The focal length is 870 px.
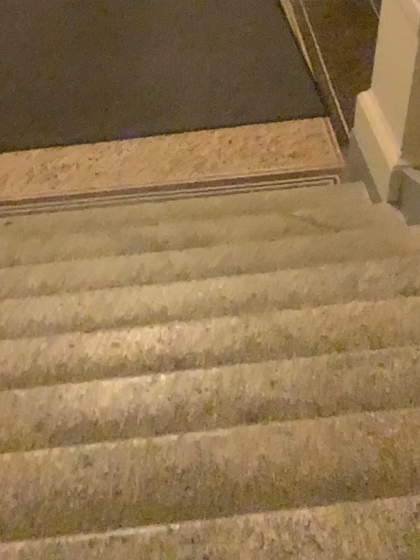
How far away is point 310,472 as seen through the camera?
7.58 ft

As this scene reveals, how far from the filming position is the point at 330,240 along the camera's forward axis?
149 inches

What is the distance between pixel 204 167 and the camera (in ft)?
15.8

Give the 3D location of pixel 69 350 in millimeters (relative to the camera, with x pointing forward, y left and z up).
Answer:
(3034, 482, -241)

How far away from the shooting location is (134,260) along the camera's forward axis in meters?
3.77

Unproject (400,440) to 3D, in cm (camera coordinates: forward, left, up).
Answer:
(241, -50, -42)

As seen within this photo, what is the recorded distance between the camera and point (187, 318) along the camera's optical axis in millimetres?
3217

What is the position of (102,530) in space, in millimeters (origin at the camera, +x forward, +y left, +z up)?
(2163, 258, -592)

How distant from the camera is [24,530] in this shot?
2.19m

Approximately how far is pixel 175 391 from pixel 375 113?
84.8 inches

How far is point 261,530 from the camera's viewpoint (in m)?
2.07

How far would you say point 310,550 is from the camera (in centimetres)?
202

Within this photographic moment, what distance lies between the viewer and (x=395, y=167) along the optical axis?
4.15 metres
